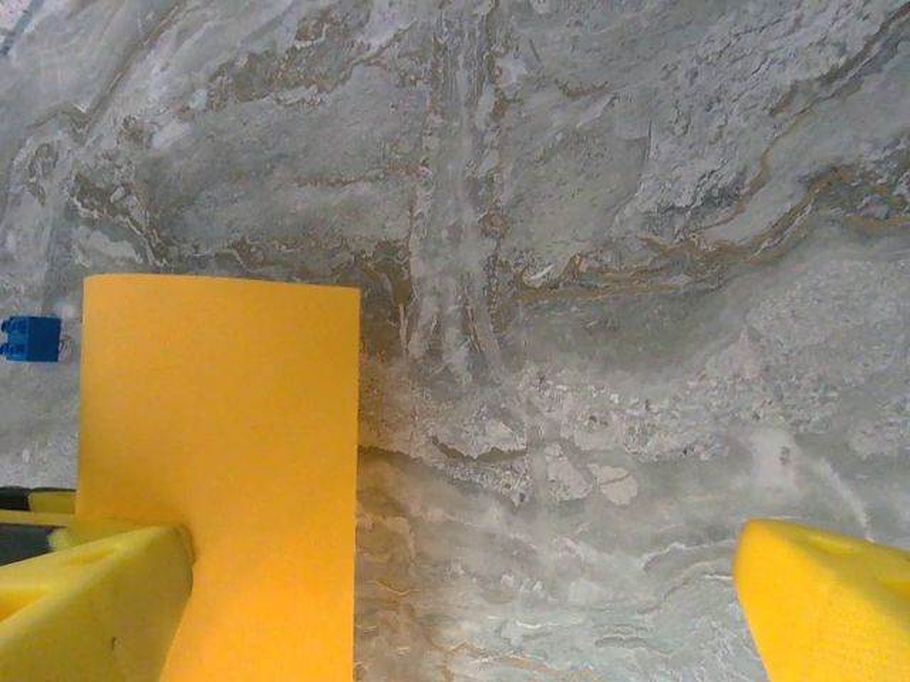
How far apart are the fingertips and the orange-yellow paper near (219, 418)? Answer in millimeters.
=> 98 millimeters
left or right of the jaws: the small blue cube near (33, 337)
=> Left
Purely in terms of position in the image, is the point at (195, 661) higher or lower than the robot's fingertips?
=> Lower
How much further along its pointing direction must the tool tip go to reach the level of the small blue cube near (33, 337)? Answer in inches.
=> 11 inches
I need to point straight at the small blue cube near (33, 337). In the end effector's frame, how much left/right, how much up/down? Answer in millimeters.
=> Left by 290 millimeters and down by 86 millimeters
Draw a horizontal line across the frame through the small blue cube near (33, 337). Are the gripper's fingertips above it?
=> No
